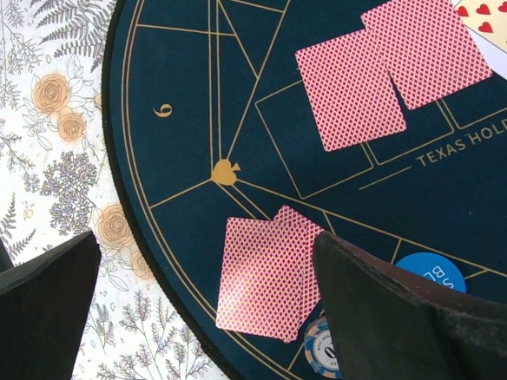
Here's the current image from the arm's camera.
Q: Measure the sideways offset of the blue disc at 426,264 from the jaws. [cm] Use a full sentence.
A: To line the gripper up with the blue disc at 426,264, it needs to move 15.8 centimeters to the right.
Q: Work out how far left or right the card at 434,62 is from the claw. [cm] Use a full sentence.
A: Measured left/right from the fingertips, the card at 434,62 sits 17.5 centimeters to the right.
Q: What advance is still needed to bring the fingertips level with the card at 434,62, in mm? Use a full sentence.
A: Measured along the approach axis, the fingertips are short of the card at 434,62 by 179 millimeters.
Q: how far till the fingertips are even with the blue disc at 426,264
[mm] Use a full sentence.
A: The forward offset of the blue disc at 426,264 from the gripper's fingertips along the tool axis is 51 millimeters.
